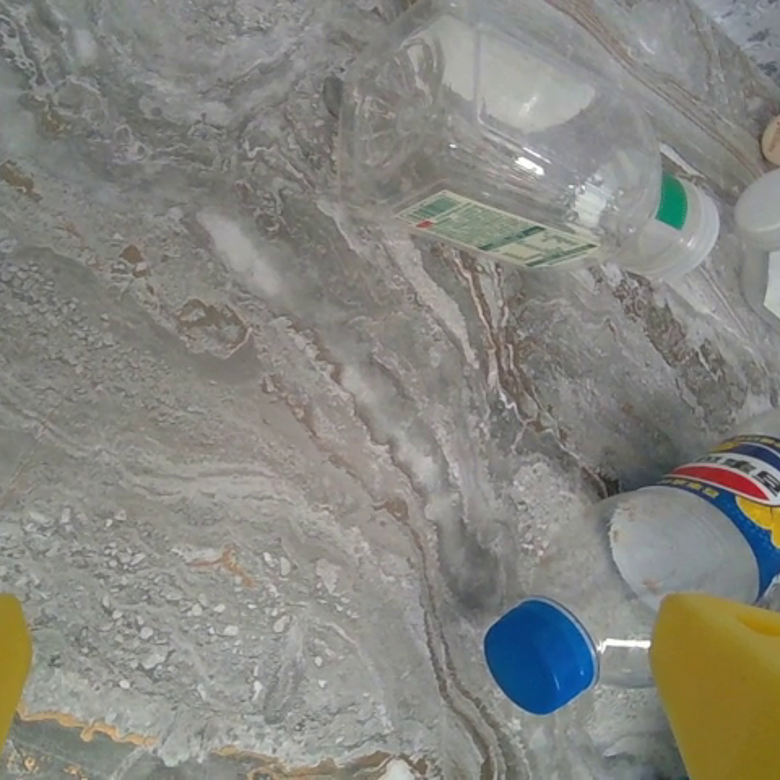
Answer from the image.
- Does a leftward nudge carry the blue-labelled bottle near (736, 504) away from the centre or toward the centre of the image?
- toward the centre
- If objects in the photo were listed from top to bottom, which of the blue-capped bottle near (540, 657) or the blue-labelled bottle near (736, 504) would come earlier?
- the blue-labelled bottle
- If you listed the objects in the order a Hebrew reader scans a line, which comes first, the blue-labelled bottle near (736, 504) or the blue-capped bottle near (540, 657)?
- the blue-labelled bottle
